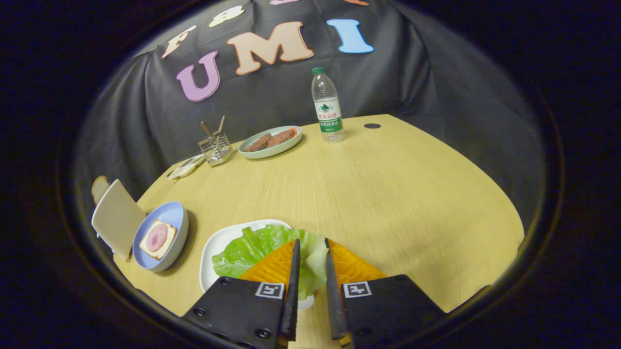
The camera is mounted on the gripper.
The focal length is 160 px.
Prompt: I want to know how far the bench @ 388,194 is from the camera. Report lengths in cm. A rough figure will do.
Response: About 23 cm

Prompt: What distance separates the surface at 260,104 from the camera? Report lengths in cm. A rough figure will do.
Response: About 66 cm

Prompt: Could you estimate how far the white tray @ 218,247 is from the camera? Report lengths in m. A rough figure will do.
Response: About 0.18 m

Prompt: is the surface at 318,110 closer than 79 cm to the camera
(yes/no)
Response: Yes

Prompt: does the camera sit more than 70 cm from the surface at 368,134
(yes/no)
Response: No

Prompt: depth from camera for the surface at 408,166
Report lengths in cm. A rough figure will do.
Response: About 27 cm

